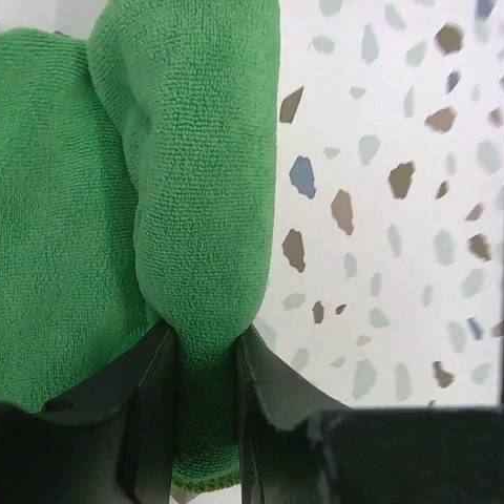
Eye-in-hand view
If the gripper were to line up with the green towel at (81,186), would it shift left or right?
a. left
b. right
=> a
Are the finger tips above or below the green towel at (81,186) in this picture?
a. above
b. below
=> b
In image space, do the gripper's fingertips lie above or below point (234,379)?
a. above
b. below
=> a
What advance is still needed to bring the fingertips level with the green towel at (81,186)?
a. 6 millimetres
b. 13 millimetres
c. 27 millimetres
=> c
